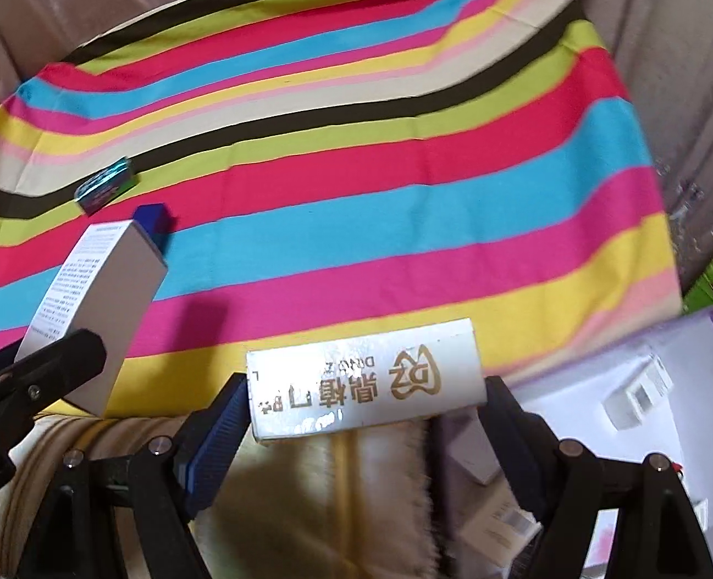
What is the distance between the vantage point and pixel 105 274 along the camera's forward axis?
110mm

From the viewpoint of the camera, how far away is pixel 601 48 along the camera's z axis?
0.657 feet

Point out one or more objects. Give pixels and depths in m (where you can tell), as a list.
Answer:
- open white storage box (692,384)
- white gold-lettered box (362,384): 0.103 m

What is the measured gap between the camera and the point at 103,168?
0.328 meters

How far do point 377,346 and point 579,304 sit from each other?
0.158 metres

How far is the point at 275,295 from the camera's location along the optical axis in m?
0.216

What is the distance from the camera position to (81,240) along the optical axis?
0.403 feet

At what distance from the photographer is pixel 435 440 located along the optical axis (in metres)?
0.162

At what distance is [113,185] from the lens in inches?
10.80

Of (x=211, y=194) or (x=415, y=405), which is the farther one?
(x=211, y=194)

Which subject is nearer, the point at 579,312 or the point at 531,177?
the point at 579,312

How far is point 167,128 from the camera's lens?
353mm

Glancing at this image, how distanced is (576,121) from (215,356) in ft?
1.082

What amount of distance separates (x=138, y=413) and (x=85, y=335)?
0.369ft

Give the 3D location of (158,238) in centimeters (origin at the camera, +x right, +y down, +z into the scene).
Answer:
(-15.6, -3.9, 23.2)

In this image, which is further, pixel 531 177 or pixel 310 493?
pixel 531 177

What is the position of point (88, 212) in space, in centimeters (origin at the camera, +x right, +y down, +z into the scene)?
(-28.8, -8.2, 27.2)

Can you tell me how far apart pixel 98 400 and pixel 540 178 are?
1.037 feet
